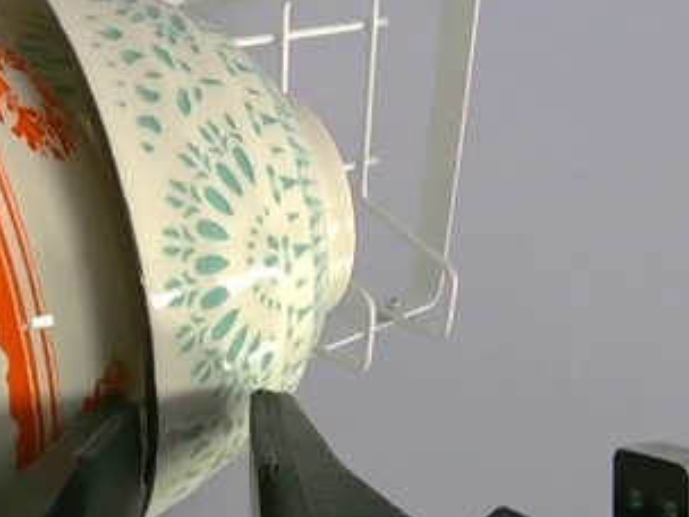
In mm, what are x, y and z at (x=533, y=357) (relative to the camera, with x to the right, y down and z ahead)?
(137, 73, 671)

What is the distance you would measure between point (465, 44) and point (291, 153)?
153mm

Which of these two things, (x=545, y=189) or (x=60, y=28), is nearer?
(x=60, y=28)

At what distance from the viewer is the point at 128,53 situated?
13.9 cm

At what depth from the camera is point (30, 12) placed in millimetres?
148

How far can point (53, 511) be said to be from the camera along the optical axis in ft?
0.287

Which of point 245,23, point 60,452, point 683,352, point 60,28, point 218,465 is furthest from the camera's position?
point 245,23

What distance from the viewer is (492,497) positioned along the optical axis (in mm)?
675

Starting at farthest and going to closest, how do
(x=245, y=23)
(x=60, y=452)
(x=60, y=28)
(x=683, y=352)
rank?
1. (x=245, y=23)
2. (x=683, y=352)
3. (x=60, y=28)
4. (x=60, y=452)

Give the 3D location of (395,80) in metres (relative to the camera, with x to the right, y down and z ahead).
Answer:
(0.037, -0.135, 0.694)

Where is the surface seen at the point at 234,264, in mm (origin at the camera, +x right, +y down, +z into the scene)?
(-18, 1, 140)

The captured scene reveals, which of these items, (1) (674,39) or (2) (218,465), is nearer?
(2) (218,465)

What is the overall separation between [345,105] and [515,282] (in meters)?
0.186

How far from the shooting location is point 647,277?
26.07 inches

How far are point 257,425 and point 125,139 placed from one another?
46 mm

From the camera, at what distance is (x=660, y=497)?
1.215ft

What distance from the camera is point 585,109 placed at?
67.4 cm

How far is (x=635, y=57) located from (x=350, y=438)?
347mm

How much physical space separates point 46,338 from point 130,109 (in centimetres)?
3.7

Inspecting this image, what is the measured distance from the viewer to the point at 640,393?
0.659 metres

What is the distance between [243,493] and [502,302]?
24.6cm

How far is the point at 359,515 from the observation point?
9.0 centimetres

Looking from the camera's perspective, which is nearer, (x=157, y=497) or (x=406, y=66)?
(x=157, y=497)
